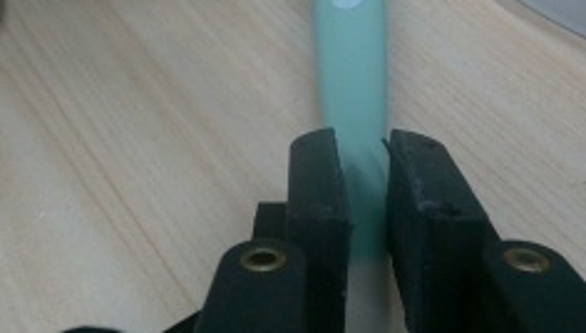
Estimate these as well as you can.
Could you estimate how far the mint-green utensil handle located at x=351, y=6 is from the camera, in millimetres? Number only.
Answer:
108
So how far away from us is the worktop located at x=100, y=214 in this picture, in millimetres? Number only.
Answer:
125
Would the spot at pixel x=264, y=197 be farther from the viewpoint than the spot at pixel x=520, y=254?
Answer:
yes
Could you figure out which of the spot at pixel x=50, y=98 and the spot at pixel x=386, y=83 is farther away?
Answer:
spot at pixel x=50, y=98
Estimate the camera's range to the spot at pixel x=78, y=219. I need it in millimetres. Number only.
Answer:
125
Give the depth of the spot at pixel x=219, y=229 relative to the camera. I need it in millimetres. Number only.
Answer:
122
what's the real distance the worktop located at x=100, y=214 to the mint-green utensil handle located at x=351, y=6
I need it in millimetres. Number only.
Answer:
73
What's the distance from my viewpoint to the spot at pixel x=187, y=73, in millimetres? Number only.
Answer:
141
